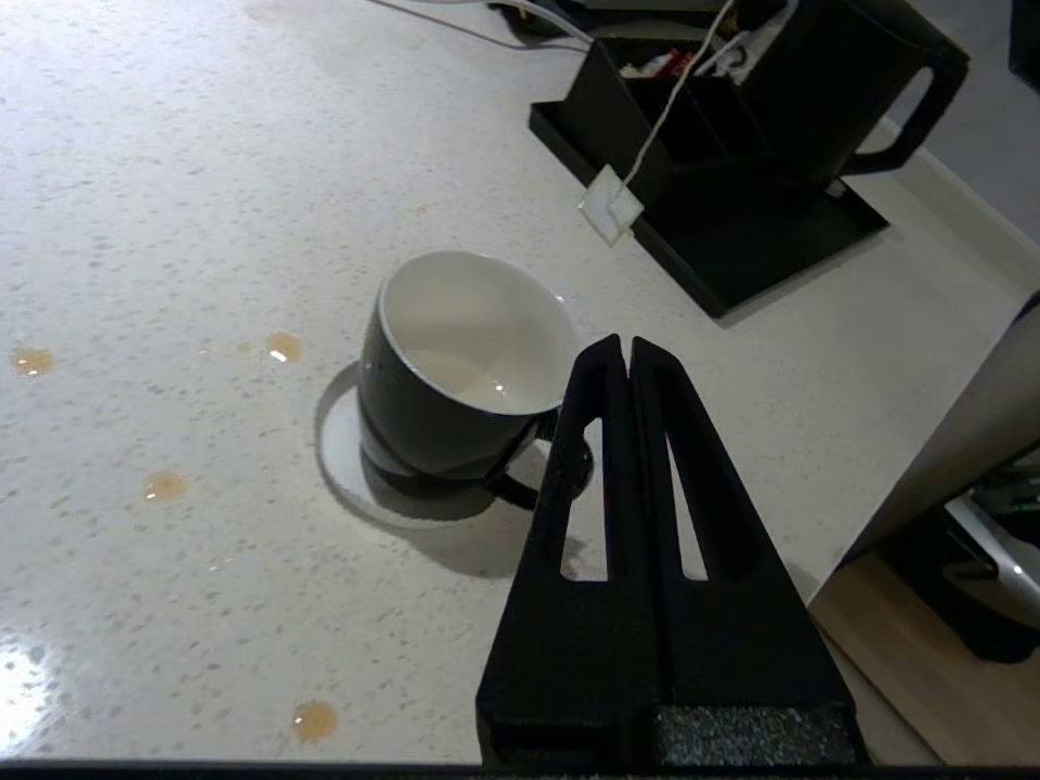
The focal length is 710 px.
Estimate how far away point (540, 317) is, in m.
0.326
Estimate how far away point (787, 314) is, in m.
0.588
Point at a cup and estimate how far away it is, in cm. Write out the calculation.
Location: (470, 348)
Edge pixels: (426, 499), (497, 259)
Apparent span = √((497 - 426)² + (499 - 259)²) = 250 px
Real span ≈ 11.8 cm
Distance = focal length × real span / apparent span = 710 × 11.8 / 250 = 33.5 cm
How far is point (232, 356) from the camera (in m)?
0.344
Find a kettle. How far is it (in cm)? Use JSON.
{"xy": [850, 50], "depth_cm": 58.1}
